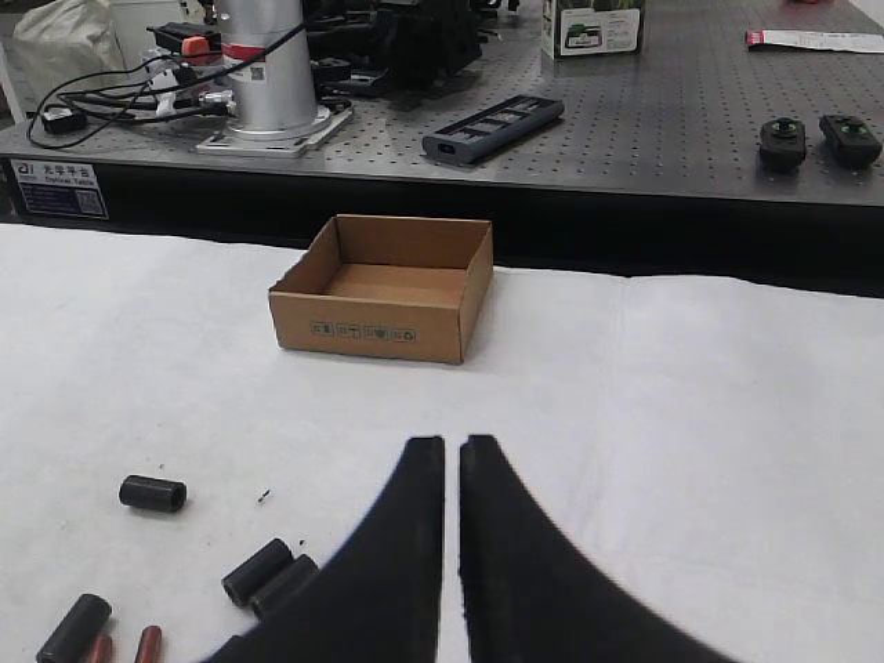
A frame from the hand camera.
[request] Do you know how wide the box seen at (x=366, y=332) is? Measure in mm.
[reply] 173 millimetres
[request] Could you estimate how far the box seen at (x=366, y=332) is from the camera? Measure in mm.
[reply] 512 millimetres
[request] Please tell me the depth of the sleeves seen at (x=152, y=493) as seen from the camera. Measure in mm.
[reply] 399 millimetres
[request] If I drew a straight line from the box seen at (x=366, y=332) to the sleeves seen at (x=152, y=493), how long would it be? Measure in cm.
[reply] 18.1 centimetres
